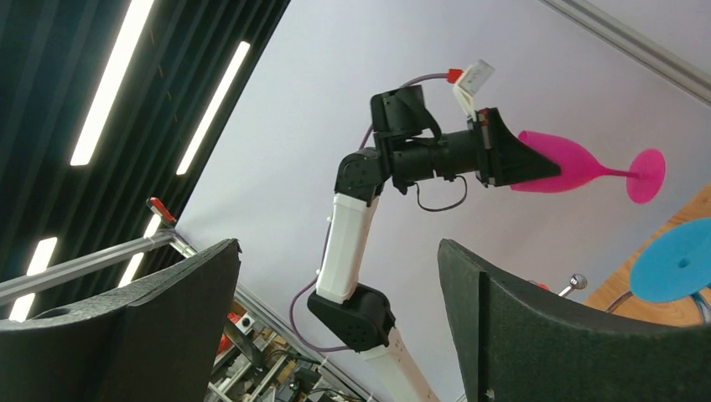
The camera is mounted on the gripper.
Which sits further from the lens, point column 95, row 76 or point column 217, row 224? point column 95, row 76
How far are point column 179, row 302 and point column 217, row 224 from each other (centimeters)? 100.3cm
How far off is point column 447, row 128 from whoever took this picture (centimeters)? 81.9cm
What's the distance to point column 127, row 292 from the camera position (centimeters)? 8.8cm
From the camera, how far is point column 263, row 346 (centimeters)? 102.3cm
